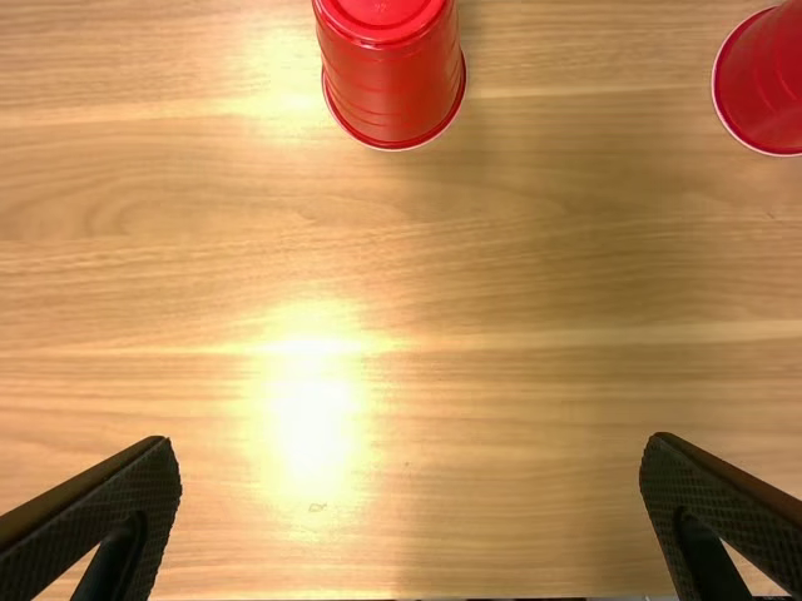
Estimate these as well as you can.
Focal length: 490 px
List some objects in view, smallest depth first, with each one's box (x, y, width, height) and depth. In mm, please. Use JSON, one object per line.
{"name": "red plastic cup", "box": [312, 0, 154, 150], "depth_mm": 236}
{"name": "red plastic cup", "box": [713, 0, 89, 157], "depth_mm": 285}

